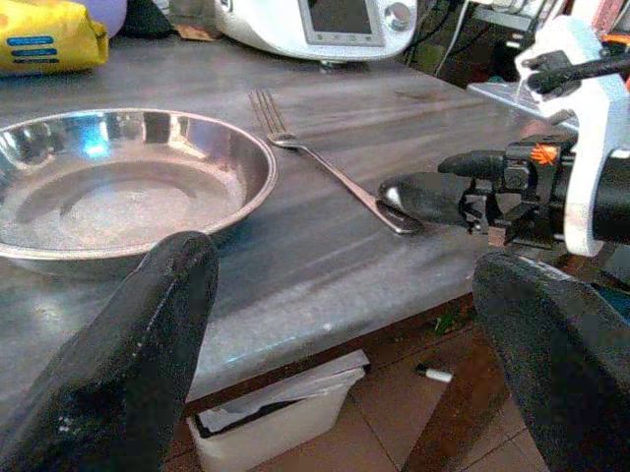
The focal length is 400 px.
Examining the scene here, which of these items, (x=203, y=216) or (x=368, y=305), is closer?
(x=368, y=305)

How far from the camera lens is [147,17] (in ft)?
1.83

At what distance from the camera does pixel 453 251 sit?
229mm

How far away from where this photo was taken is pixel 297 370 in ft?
0.61

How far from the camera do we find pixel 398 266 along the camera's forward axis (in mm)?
214

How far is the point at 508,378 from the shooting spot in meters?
0.09

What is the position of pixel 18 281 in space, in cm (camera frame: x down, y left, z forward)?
(2.2, 13.4, 17.6)

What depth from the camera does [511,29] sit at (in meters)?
0.70

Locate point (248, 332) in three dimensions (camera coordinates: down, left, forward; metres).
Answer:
(0.043, 0.030, 0.170)

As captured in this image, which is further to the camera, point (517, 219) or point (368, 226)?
point (368, 226)

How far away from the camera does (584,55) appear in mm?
176

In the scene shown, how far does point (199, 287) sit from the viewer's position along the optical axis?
8.6cm

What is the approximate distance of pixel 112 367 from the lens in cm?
5.6

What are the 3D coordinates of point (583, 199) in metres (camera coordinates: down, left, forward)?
(-0.015, -0.115, 0.171)

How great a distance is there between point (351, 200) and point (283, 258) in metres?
0.08

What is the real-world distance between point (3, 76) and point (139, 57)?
0.513ft

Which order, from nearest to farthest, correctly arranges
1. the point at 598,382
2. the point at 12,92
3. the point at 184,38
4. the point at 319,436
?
the point at 598,382 → the point at 12,92 → the point at 184,38 → the point at 319,436

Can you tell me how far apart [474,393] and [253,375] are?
1.546 feet

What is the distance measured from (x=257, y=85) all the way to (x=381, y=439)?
2.545 feet

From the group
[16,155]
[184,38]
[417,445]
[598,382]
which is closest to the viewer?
[598,382]

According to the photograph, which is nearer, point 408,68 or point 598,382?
point 598,382

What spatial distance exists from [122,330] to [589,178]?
0.19 meters

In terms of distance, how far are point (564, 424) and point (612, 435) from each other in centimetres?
1.0
